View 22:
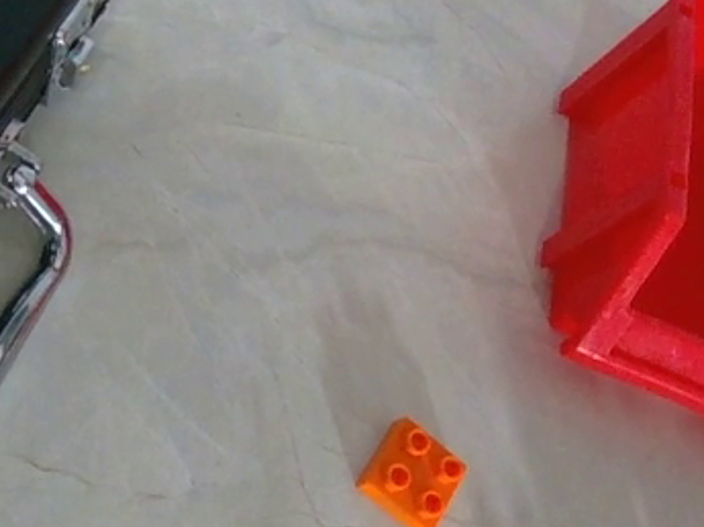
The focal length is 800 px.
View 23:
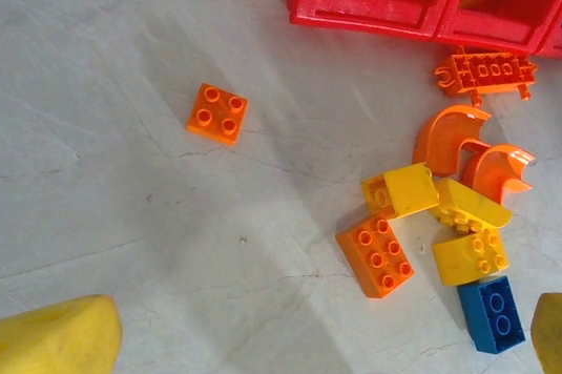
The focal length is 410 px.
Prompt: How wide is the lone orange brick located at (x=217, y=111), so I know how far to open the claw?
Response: 31mm

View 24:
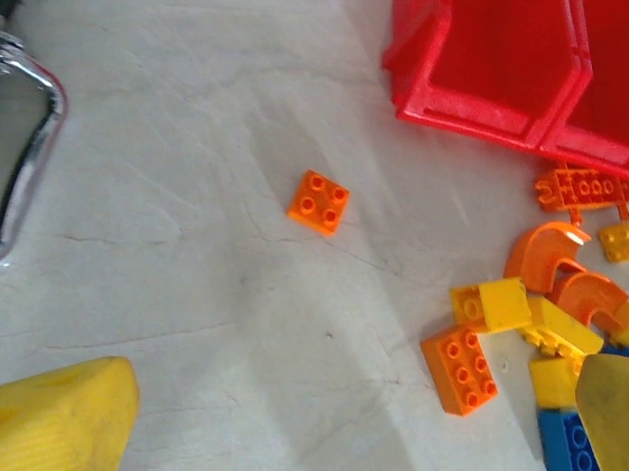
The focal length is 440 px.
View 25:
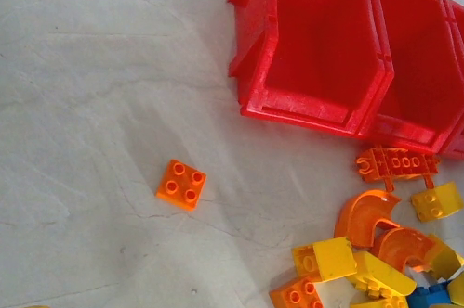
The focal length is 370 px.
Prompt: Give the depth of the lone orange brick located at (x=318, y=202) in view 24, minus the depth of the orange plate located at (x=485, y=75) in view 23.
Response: -84mm

